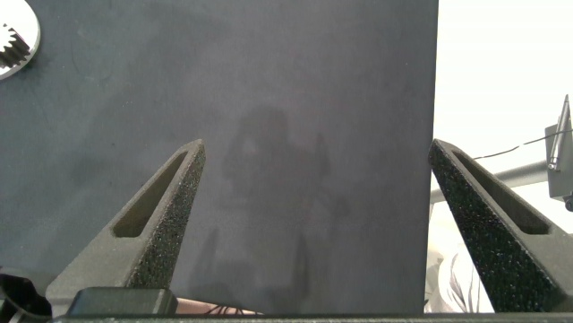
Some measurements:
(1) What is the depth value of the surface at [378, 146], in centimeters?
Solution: 40.3 cm
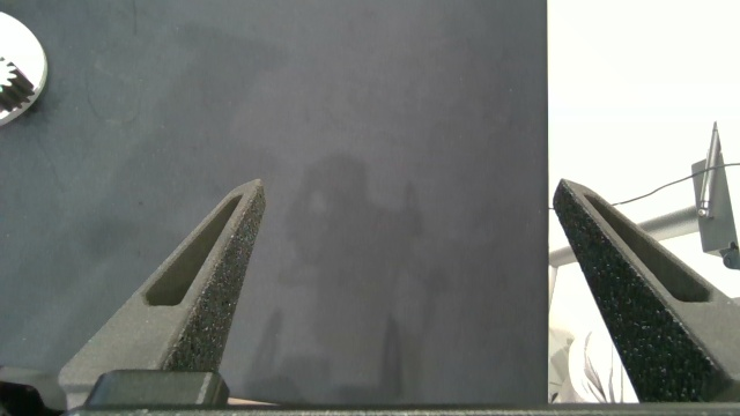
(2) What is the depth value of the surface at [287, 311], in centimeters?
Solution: 33.3 cm
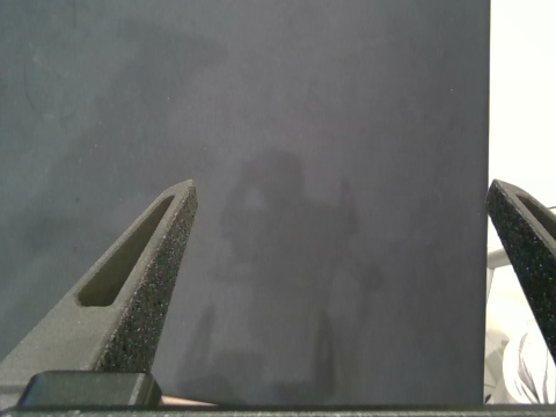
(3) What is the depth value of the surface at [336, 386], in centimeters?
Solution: 32.9 cm
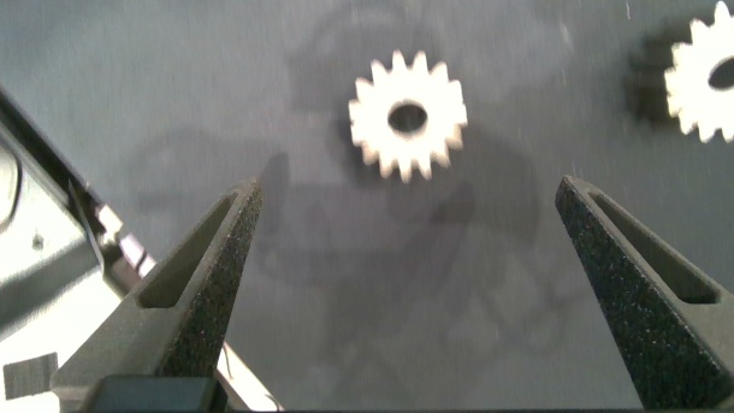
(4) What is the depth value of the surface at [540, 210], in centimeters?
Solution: 17.1 cm
